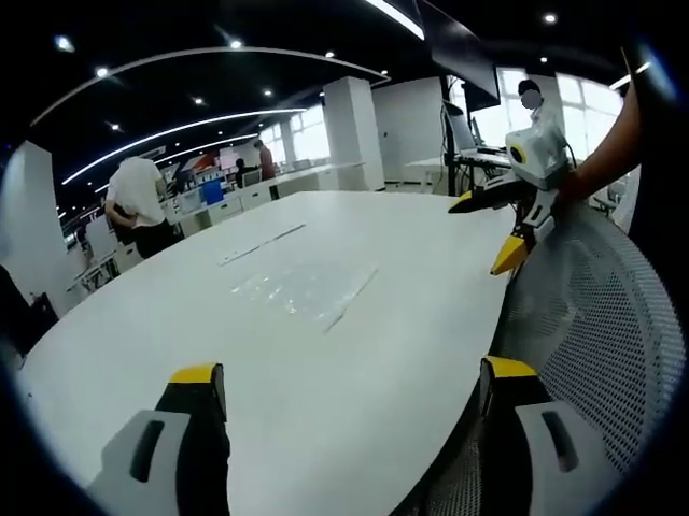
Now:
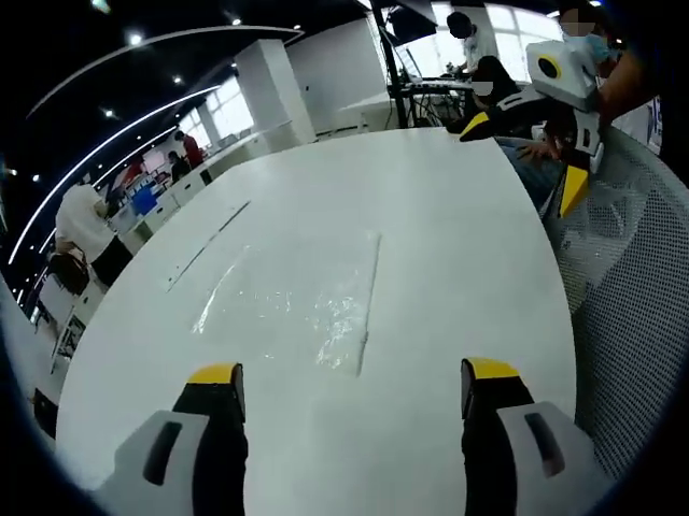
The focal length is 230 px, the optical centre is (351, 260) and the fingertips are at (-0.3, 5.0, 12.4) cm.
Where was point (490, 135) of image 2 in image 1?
[474, 210]
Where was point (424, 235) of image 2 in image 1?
[406, 277]
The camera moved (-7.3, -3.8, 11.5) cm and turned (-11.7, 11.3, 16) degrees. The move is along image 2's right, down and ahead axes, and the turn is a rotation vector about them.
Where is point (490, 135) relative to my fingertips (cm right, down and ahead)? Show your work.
Same point in image 1: (474, 210)
Lens distortion: too large to triangulate
Estimated depth ≈ 20.3 cm
Right of the camera ≈ 16.2 cm
Down from the camera ≈ -14.6 cm
From the fingertips = (right, down, depth) − fingertips = (16.2, -14.6, 20.3) − (-0.3, 5.0, 12.4) = (16.5, -19.6, 7.9) cm
Would the fingertips close on that exact spot? no
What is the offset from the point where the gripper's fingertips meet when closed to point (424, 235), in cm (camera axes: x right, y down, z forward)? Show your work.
Same point in image 1: (406, 277)
Lens distortion: small
Without the rotation = (406, 277) rotated by (11.7, -11.3, -16) degrees = (356, 221)
Parallax in x = 356 − 424 = -68 px
Pixels from centre = 356 − 351 = 5 px
Depth = (focal length × move right − pixels from centre × move ahead) / parallax = (230 × (-7.3) − 5 × 11.5) / (-68) = (-1679 − 57.5) / (-68) = -1736.5 / (-68) = 25.5 cm
Right of the camera ≈ 8.4 cm
Down from the camera ≈ -2.8 cm
From the fingertips = (right, down, depth) − fingertips = (8.4, -2.8, 25.5) − (-0.3, 5.0, 12.4) = (8.7, -7.8, 13.1) cm
Would the fingertips close on that exact spot? no
